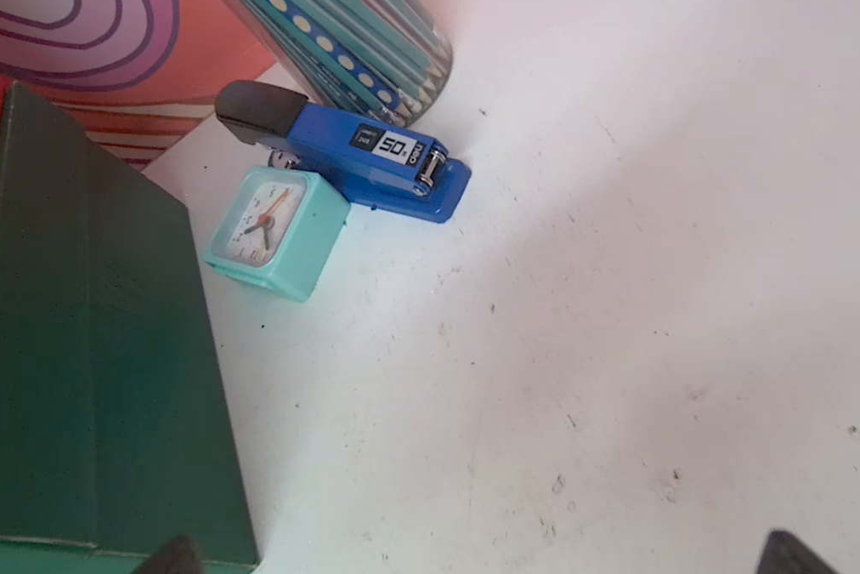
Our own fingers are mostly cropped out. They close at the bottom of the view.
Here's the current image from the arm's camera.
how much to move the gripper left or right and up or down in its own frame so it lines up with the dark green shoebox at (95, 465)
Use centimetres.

14.2 cm left, then 7.1 cm down

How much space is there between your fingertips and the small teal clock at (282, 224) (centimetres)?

Approximately 23.8 cm

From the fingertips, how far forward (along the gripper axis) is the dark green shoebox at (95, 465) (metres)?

Approximately 0.087 m

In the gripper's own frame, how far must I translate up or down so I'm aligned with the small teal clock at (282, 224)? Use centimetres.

3.9 cm down

